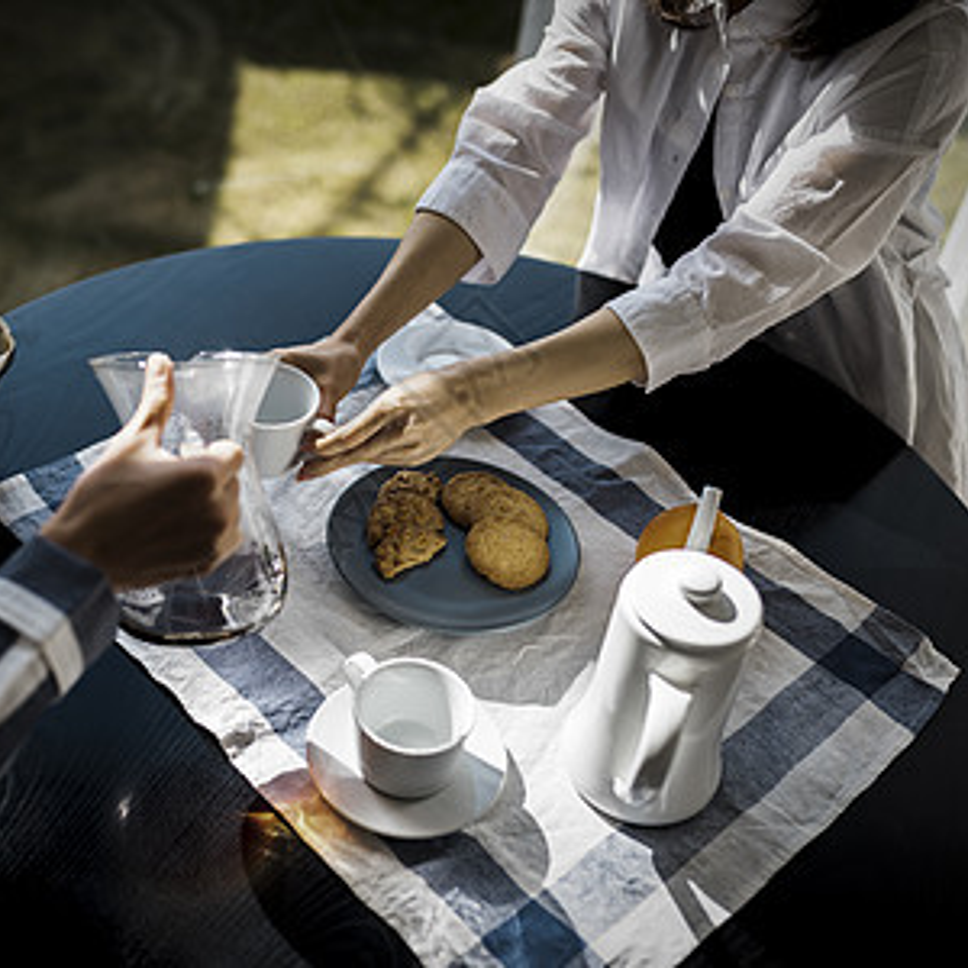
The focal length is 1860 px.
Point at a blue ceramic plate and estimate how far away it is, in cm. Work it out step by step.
Pixel: (450, 572)
Edges: (330, 543), (572, 582)
Apparent size = sqrt((572 - 330)**2 + (582 - 543)**2) = 245 px
Physical size ~ 18.4 cm
Depth = focal length * physical size / apparent size = 1860 * 18.4 / 245 = 139.7 cm
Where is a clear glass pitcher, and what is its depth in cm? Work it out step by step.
Pixel: (188, 430)
Edges: (195, 356), (221, 640)
Apparent size = sqrt((221 - 195)**2 + (640 - 356)**2) = 285 px
Physical size ~ 20.4 cm
Depth = focal length * physical size / apparent size = 1860 * 20.4 / 285 = 133.1 cm
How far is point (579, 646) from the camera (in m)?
1.378
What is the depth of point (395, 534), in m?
1.426
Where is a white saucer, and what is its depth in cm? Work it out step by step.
Pixel: (388, 808)
Edges: (308, 759), (498, 795)
Apparent size = sqrt((498 - 308)**2 + (795 - 759)**2) = 193 px
Physical size ~ 13.1 cm
Depth = focal length * physical size / apparent size = 1860 * 13.1 / 193 = 126.2 cm
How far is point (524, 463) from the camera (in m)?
1.553
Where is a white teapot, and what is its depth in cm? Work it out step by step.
Pixel: (663, 688)
Edges: (621, 817), (705, 556)
Apparent size = sqrt((705 - 621)**2 + (817 - 556)**2) = 274 px
Physical size ~ 17.5 cm
Depth = focal length * physical size / apparent size = 1860 * 17.5 / 274 = 118.8 cm
